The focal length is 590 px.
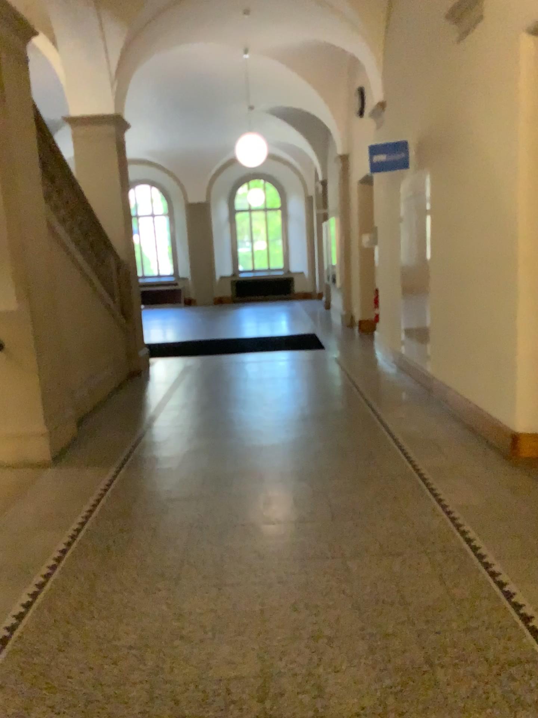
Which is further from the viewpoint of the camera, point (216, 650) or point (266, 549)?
point (266, 549)

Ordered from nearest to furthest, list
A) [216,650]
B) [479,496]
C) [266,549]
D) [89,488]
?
[216,650] < [266,549] < [479,496] < [89,488]

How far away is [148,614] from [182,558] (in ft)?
1.51

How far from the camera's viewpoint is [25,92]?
4.38m

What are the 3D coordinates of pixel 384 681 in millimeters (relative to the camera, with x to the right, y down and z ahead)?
(401, 1139, 2029)

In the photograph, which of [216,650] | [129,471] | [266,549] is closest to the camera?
[216,650]

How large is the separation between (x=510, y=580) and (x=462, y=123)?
341 cm

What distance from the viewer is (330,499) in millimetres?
3516

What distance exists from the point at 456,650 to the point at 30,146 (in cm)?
421

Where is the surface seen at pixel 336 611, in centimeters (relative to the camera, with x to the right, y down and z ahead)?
(28, 108, 244)

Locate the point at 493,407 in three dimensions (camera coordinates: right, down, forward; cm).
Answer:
(161, 40, 420)

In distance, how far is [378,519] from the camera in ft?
10.6

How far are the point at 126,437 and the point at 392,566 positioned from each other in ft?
9.42

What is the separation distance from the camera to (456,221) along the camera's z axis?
4734 millimetres

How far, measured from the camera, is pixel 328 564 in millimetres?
2805

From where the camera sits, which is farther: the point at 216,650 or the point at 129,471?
the point at 129,471

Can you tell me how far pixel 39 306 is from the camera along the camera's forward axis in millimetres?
4480

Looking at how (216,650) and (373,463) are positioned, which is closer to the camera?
(216,650)

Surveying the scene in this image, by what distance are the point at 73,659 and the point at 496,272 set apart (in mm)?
3357

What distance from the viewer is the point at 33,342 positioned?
438 centimetres

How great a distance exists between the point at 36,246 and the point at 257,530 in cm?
271

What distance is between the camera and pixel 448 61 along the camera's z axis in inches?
192

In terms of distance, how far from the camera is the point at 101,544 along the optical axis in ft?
10.2
